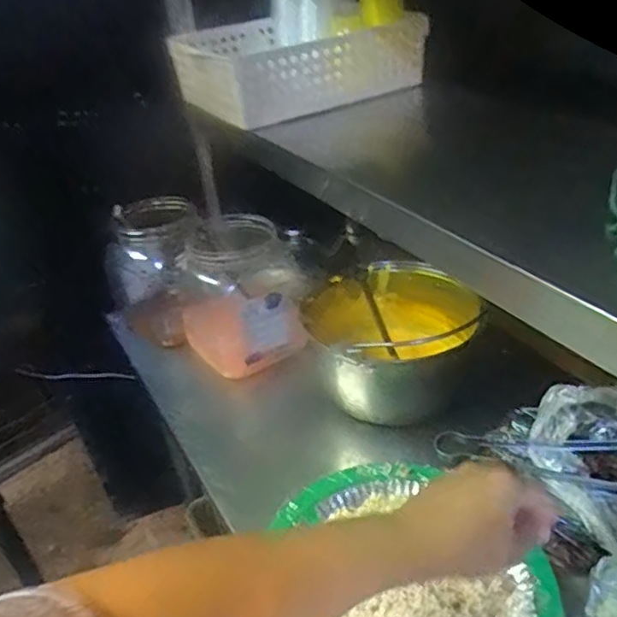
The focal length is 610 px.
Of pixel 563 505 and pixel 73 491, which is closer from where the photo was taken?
pixel 563 505

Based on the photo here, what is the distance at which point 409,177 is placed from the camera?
856 mm

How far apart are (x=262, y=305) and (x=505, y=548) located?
0.457m

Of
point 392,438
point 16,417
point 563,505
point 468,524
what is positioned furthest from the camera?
point 16,417

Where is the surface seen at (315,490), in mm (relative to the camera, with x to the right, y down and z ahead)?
(7, 185, 615)

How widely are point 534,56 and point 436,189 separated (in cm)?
20.2

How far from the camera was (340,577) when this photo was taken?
35.2 centimetres

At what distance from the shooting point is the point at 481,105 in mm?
829

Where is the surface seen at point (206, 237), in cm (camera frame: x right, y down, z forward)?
(-14.0, -9.6, 83.9)

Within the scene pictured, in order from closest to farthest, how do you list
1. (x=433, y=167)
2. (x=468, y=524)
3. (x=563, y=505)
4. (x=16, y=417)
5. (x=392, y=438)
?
1. (x=468, y=524)
2. (x=563, y=505)
3. (x=392, y=438)
4. (x=433, y=167)
5. (x=16, y=417)

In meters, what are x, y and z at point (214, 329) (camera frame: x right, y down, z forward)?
(-0.124, 0.028, 0.803)

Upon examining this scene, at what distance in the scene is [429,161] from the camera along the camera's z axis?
852 mm

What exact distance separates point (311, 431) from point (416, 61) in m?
0.501

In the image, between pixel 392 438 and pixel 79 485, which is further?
pixel 79 485

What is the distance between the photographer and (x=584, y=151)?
2.648ft

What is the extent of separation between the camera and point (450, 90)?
82.7cm

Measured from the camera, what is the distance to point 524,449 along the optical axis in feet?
2.029

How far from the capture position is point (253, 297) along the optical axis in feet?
2.552

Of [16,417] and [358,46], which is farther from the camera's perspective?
[16,417]

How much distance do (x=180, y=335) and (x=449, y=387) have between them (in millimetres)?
383

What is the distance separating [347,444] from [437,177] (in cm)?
38.8

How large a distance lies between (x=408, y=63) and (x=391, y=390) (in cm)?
42.8

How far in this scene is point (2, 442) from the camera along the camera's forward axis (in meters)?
1.700
